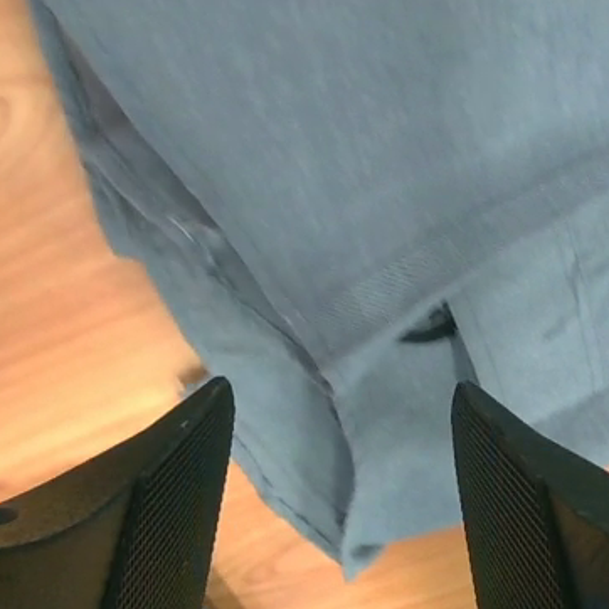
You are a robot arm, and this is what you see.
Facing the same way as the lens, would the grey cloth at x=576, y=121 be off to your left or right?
Right
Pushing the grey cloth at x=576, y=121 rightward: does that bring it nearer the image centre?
No
